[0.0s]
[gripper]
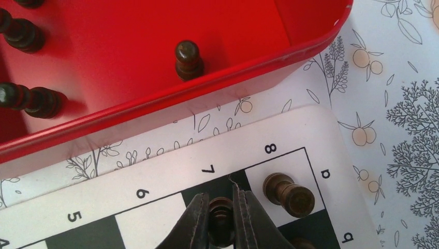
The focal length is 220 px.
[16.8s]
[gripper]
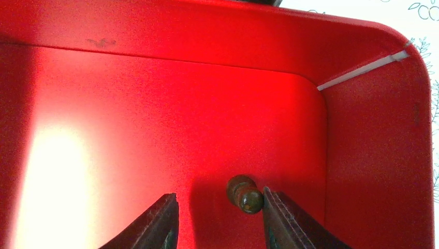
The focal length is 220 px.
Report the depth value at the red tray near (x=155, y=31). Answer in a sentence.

The picture puts the red tray near (x=155, y=31) at a depth of 87 mm.

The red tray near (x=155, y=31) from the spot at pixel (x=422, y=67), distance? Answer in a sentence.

The spot at pixel (x=422, y=67) lies at a distance from the red tray near (x=155, y=31) of about 92 mm.

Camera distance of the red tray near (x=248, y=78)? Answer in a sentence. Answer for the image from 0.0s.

The estimated depth of the red tray near (x=248, y=78) from the camera is 76 mm.

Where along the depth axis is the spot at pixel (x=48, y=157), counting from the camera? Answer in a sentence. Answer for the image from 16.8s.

The estimated depth of the spot at pixel (x=48, y=157) from the camera is 107 mm.

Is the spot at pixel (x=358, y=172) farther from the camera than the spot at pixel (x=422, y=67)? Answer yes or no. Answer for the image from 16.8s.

yes

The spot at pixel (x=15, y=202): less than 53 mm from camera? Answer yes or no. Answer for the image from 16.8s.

no

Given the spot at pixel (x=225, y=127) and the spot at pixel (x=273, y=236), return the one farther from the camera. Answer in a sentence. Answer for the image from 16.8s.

Of the two, the spot at pixel (x=225, y=127) and the spot at pixel (x=273, y=236), the farther is the spot at pixel (x=225, y=127).

